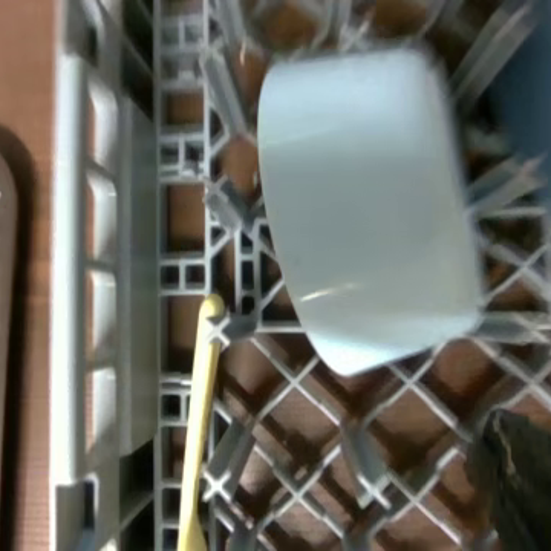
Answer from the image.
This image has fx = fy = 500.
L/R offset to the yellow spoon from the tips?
left: 0.8 centimetres
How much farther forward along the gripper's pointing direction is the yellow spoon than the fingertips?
around 13.4 centimetres
